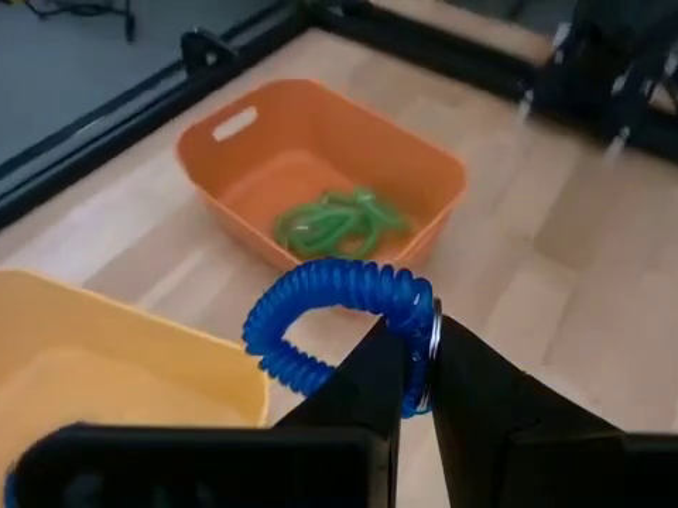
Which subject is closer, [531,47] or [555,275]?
[555,275]

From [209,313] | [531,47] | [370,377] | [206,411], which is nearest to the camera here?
[370,377]

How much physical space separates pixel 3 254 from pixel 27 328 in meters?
0.114

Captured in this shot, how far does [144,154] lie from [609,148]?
48.6 centimetres

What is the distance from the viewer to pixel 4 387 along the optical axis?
30.6 cm

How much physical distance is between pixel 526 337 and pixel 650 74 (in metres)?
0.331

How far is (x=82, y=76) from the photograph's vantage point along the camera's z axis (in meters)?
2.125

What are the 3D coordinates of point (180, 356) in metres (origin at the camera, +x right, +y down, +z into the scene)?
(-0.095, 0.062, 0.278)

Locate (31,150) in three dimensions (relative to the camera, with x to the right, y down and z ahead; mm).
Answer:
(-1185, -401, 1805)

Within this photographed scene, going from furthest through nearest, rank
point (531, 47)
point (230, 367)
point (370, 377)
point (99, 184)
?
point (531, 47)
point (99, 184)
point (230, 367)
point (370, 377)

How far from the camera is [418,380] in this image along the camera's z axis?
3.64 inches

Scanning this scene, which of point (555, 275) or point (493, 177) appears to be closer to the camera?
point (555, 275)

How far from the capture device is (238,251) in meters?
0.390

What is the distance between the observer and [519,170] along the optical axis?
0.460m

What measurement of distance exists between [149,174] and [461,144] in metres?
0.318

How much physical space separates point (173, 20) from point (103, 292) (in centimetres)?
254.8

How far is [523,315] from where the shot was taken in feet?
1.165

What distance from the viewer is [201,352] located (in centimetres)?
26.3

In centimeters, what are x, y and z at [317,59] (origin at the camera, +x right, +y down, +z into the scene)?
(-2.7, -24.4, 57.8)

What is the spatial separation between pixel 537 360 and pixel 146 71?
2306 millimetres

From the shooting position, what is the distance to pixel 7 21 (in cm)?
239.9

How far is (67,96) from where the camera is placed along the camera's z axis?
6.662 feet

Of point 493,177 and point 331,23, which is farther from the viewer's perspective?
point 331,23
